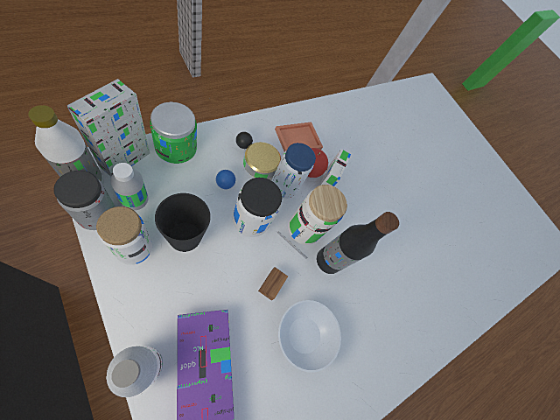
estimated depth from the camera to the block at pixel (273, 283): 22.4 inches
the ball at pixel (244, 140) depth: 26.7 inches
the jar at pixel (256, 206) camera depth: 20.5 inches
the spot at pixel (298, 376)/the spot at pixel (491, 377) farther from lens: the spot at pixel (491, 377)
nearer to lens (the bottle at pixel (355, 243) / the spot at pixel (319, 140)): the bottle at pixel (355, 243)
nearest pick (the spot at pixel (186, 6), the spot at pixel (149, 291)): the spot at pixel (149, 291)
